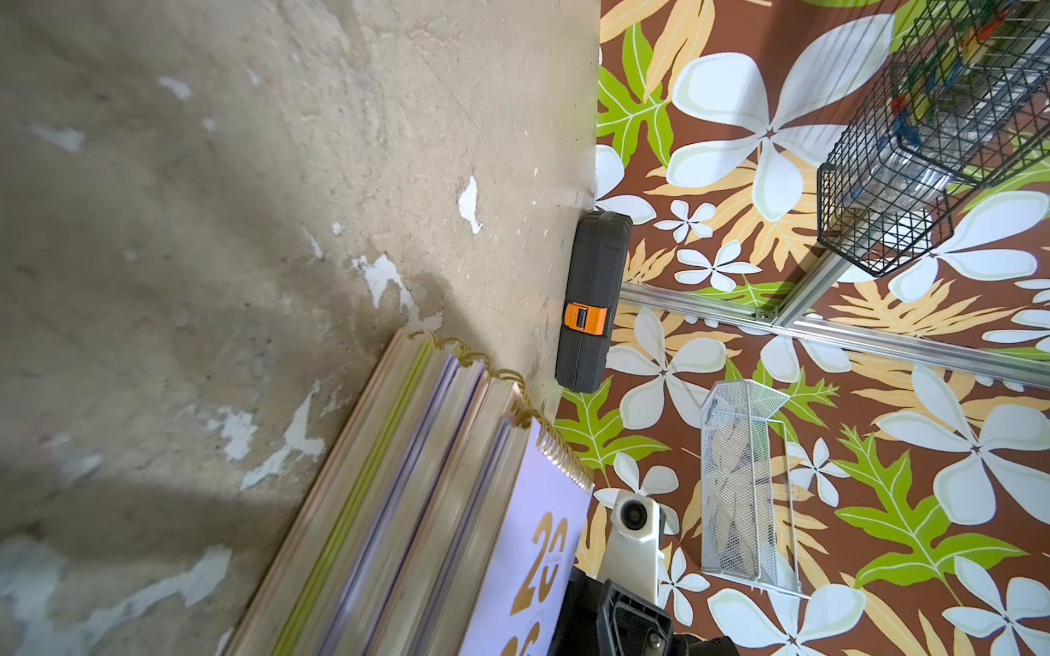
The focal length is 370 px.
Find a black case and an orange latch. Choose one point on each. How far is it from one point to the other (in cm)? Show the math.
Black case: pixel (603, 230), depth ≈ 47.9 cm
Orange latch: pixel (585, 317), depth ≈ 50.6 cm
Offset in the image plane ≈ 10.7 cm
Depth offset = 50.6 − 47.9 = 2.7 cm
Distance = √(offset in the image plane² + depth offset²) = √(10.7² + 2.7²) = 11.0 cm
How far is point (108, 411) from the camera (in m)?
0.07
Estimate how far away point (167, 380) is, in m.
0.08
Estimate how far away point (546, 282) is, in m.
0.39
